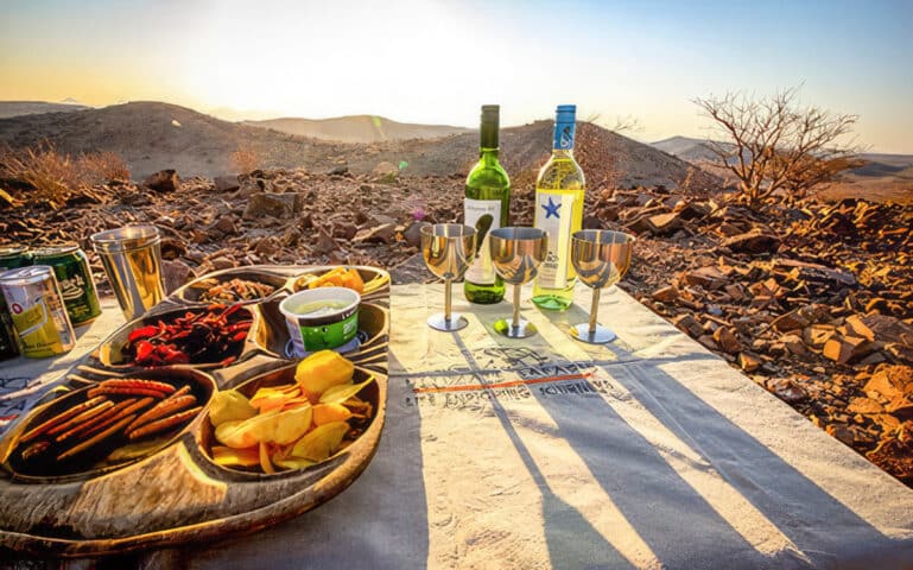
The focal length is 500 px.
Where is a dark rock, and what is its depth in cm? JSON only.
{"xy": [273, 206], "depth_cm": 199.2}
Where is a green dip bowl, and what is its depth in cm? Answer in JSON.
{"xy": [321, 318], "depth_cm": 56.5}
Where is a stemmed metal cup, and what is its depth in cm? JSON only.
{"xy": [517, 268], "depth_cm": 62.8}
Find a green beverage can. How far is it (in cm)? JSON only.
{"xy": [73, 280], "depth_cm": 70.3}
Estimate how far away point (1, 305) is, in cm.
61.2
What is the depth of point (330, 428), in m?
0.434
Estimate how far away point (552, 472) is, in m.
0.472
